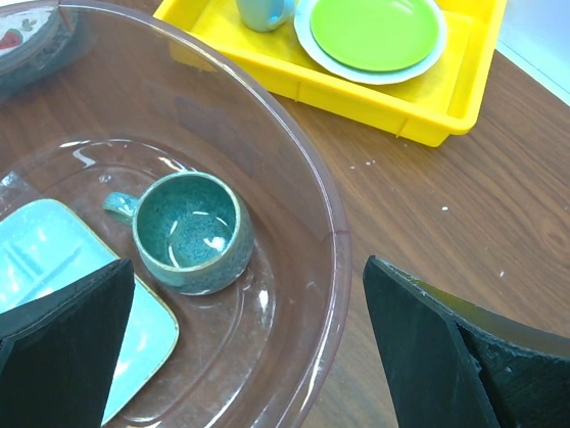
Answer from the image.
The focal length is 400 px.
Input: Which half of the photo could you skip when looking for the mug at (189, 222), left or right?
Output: Right
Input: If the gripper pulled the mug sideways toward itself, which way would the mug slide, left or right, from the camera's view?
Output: Right
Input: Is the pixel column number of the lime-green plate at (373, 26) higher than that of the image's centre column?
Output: Yes
